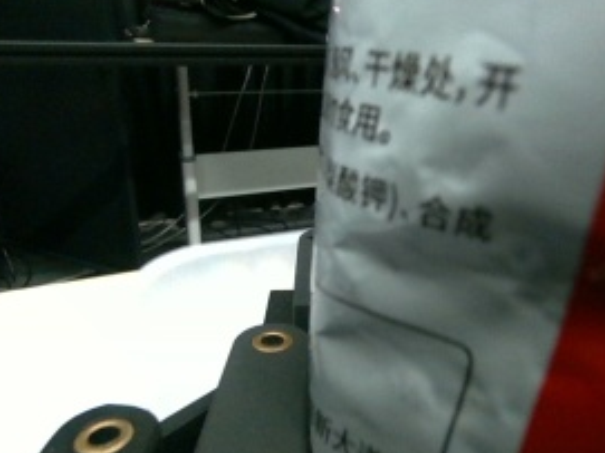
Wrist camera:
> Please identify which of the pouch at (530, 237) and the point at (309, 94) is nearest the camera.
the pouch at (530, 237)
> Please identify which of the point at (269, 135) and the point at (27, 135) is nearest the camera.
the point at (27, 135)
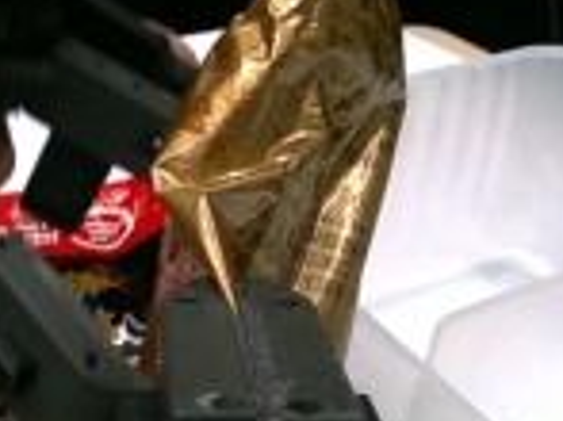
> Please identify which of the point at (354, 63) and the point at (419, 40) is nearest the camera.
the point at (354, 63)
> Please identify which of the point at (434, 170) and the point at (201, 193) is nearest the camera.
the point at (201, 193)
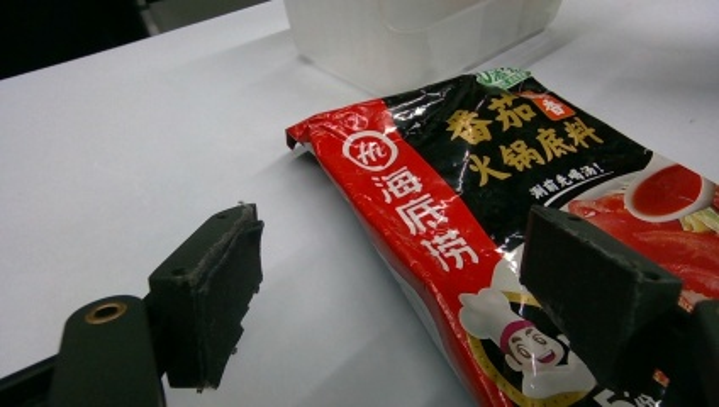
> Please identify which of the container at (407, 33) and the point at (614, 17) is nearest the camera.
the container at (407, 33)
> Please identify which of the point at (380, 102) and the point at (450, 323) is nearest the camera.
the point at (450, 323)
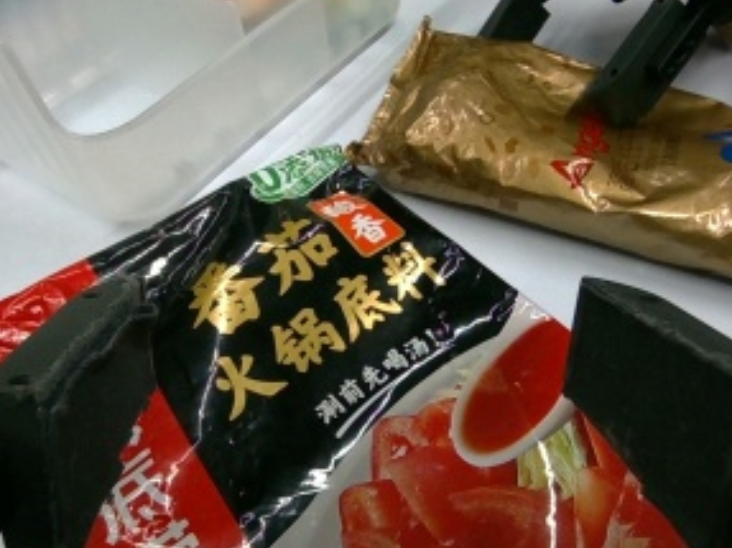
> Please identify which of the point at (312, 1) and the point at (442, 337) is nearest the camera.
the point at (442, 337)
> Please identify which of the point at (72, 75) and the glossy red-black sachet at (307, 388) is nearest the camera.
the glossy red-black sachet at (307, 388)
